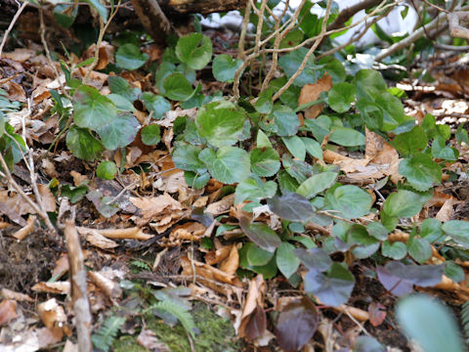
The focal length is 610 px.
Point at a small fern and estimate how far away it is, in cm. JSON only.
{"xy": [177, 314], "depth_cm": 61.8}
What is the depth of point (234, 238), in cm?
71.2
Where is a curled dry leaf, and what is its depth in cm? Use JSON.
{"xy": [254, 310], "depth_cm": 63.5}
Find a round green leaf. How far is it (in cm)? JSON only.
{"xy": [227, 163], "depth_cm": 74.3}
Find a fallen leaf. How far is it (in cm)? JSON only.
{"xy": [315, 95], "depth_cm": 92.2}
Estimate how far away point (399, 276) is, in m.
0.643
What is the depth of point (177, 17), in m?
1.000
